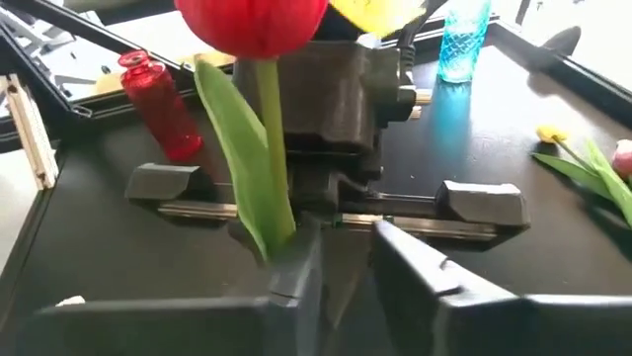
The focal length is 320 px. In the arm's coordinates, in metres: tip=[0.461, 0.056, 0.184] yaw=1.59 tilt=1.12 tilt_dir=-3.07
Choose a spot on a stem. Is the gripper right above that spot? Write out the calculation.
Stem: at (273, 148)
Where the gripper would land: (358, 283)
Error right in the picture ≈ -0.018 m
Error up in the picture ≈ 0.001 m
Picture right, in the arm's axes = (cos(yaw), sin(yaw)) = (cos(1.59), sin(1.59)) = (-0.019, 1.000)
Picture up, in the arm's axes = (-sin(yaw), cos(yaw)) = (-1.000, -0.019)
Move = error right × picture right + error up × picture up = -0.018 × (-0.019, 1.000) + 0.001 × (-1.000, -0.019) = (-0.001, -0.018) m
Target = tip + move = (0.461, 0.056) + (-0.001, -0.018) = (0.460, 0.038) m
Distance to move = √((-0.001)² + (-0.018)²) = 0.018 m
Lined up (within 0.02 m)? 0.018 < 0.02, so yes
